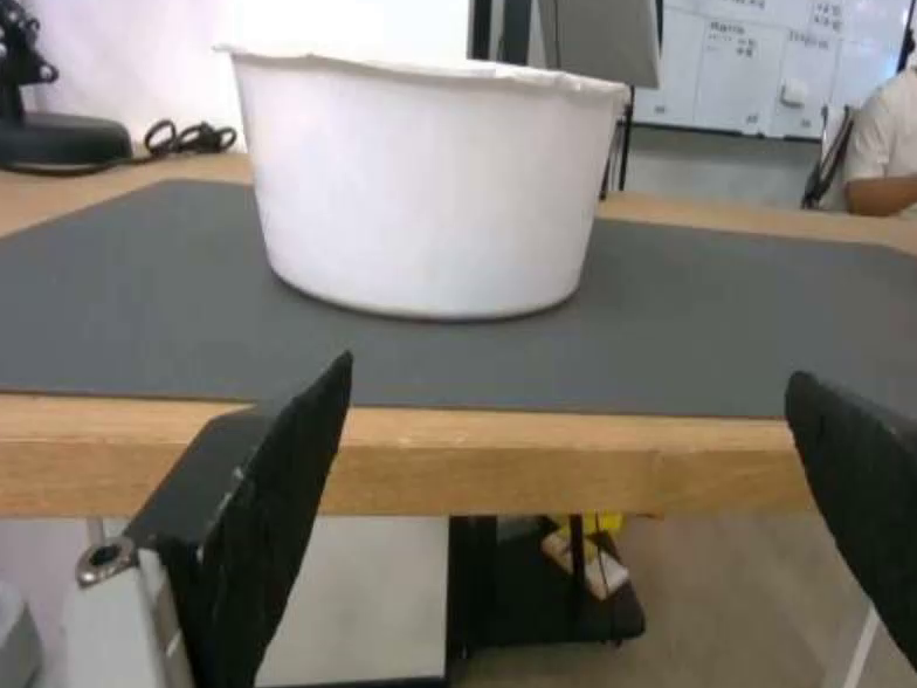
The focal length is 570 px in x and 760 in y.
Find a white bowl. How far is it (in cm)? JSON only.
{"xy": [426, 183], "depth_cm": 26.9}
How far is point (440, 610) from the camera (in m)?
1.066
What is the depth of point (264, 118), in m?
0.273
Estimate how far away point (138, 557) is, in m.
0.076
